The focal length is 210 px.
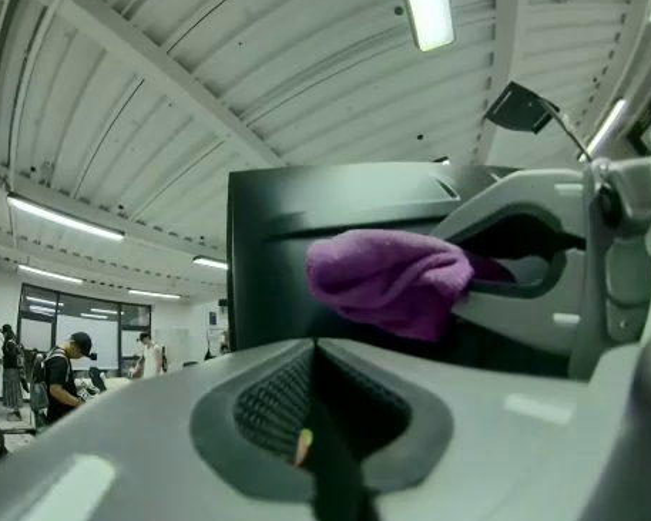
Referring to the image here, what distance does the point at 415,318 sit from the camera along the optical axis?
0.442 ft

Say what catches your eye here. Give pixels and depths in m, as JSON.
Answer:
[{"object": "cloth", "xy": [389, 274], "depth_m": 0.129}, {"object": "screen", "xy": [268, 262], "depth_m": 0.190}]

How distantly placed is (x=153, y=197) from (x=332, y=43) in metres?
2.122

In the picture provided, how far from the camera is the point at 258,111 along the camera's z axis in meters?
1.240

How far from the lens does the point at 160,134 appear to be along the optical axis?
3.783ft

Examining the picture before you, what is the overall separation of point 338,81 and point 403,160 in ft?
3.910

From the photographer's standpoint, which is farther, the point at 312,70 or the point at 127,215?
the point at 127,215

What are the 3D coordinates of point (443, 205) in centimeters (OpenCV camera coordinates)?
(14.2, -6.2, 23.6)

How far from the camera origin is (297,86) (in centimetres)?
111.2

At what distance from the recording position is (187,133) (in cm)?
122.5

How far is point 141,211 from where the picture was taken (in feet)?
6.181

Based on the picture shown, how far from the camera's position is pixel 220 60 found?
826 mm

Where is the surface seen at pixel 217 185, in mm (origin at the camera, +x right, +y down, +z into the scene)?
(-1060, -721, 1864)

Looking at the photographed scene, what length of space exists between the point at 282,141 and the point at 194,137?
703 mm

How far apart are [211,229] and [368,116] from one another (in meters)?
2.336

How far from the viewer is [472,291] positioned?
11.1cm

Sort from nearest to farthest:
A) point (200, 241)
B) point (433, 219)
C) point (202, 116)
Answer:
point (433, 219) → point (202, 116) → point (200, 241)

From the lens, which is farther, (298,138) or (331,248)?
(298,138)
